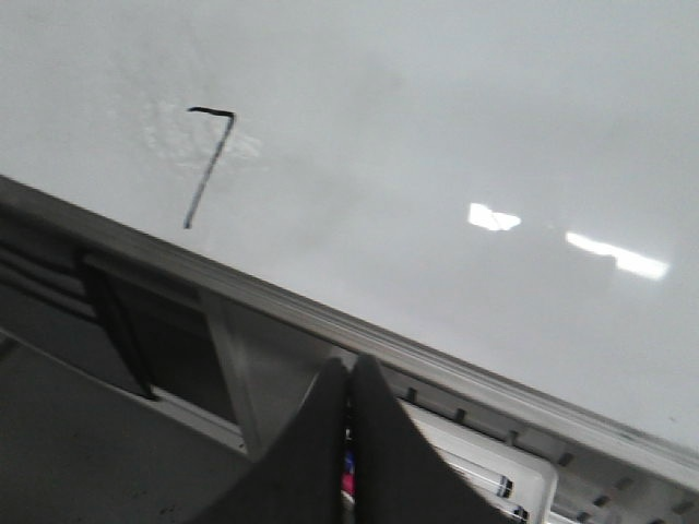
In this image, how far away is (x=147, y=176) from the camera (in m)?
0.349

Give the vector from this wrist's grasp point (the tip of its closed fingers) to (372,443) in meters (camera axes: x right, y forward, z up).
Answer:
(0.002, -0.038, 0.003)

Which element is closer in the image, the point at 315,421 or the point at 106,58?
the point at 315,421

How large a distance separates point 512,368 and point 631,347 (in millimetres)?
58

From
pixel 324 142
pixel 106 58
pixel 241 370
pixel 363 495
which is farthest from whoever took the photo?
pixel 241 370

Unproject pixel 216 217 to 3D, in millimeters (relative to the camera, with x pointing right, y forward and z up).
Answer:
(-86, 335, 21)

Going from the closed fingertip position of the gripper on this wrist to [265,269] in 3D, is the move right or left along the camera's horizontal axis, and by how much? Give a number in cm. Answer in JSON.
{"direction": "left", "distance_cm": 5.5}

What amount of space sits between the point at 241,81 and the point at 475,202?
15.6cm

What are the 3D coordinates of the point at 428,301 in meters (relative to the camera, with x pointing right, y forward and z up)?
(0.042, 0.297, -0.029)

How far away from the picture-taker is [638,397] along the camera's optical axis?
267 millimetres

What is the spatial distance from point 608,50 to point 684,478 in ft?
0.682

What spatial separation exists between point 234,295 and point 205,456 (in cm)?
87.0

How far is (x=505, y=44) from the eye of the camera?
10.56 inches

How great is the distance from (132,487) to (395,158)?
1017mm

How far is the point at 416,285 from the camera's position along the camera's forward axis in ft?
0.977

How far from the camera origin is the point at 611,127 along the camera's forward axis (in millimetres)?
257

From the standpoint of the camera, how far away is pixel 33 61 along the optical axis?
0.369 metres

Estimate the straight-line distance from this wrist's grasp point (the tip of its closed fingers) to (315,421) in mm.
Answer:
33

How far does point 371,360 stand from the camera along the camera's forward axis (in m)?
0.110

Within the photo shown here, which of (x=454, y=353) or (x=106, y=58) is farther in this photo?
(x=106, y=58)

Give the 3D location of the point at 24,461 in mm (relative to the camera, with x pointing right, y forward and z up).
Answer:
(-666, 1089, -426)

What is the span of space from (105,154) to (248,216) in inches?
4.45

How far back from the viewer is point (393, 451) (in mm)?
77

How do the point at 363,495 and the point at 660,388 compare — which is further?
the point at 660,388

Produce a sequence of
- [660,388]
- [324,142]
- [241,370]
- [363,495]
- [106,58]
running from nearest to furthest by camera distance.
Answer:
[363,495], [660,388], [324,142], [106,58], [241,370]

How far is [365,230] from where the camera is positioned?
0.304 meters

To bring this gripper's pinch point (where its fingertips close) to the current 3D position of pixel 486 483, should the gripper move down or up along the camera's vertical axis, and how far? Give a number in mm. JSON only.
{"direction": "down", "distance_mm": 140}
